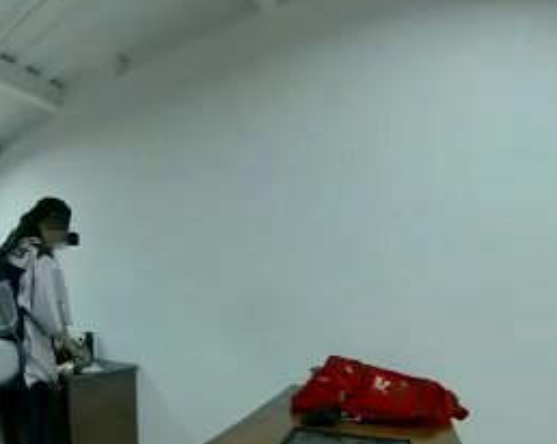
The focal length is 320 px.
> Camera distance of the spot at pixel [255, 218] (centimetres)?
Roughly 153.5 cm
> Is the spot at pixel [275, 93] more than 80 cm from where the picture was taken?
Yes
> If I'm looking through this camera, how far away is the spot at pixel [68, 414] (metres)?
Roughly 1.121 m
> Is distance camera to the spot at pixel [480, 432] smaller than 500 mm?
No
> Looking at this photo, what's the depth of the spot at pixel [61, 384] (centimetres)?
Roughly 116.3 cm
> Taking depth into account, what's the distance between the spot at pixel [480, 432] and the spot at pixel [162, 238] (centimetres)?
Roughly 171.2 cm
